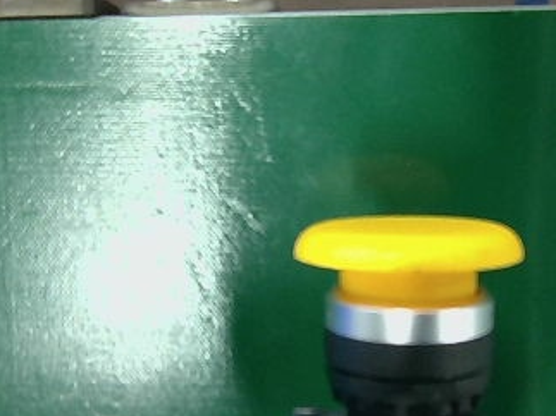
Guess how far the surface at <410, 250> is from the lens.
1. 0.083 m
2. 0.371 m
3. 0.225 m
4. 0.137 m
4
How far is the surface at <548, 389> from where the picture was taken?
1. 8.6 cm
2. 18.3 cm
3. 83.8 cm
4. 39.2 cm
2
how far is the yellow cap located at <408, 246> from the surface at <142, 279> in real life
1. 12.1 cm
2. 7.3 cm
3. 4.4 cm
2
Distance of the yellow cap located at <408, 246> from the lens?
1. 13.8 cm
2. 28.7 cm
1
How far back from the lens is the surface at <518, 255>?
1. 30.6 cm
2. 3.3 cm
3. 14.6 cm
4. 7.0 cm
3
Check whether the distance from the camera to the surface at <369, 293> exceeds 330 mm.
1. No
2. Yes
1
